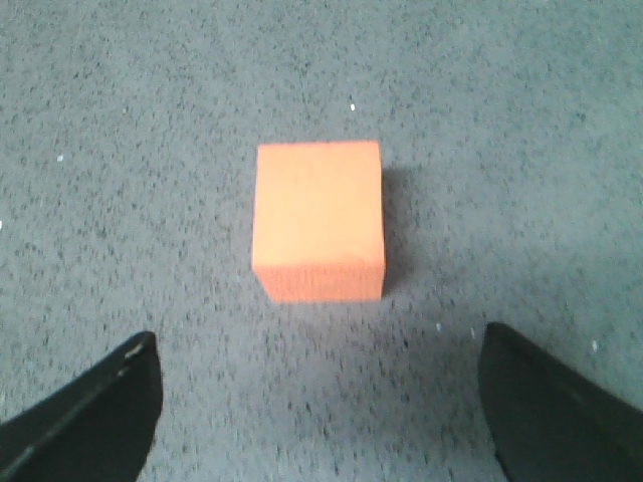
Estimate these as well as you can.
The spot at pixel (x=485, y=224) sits 0.285 meters from the camera.
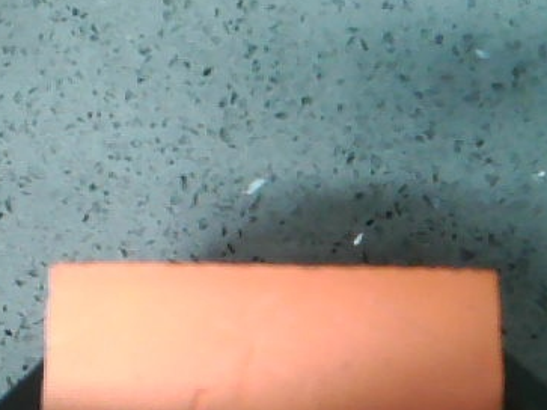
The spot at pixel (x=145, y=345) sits 0.097 meters from the camera.
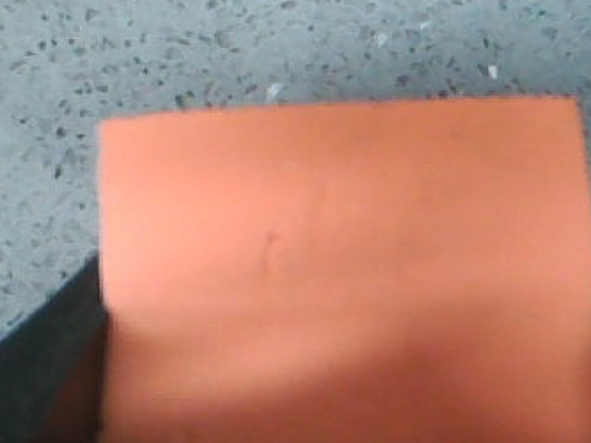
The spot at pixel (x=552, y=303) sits 0.098 meters from the camera.
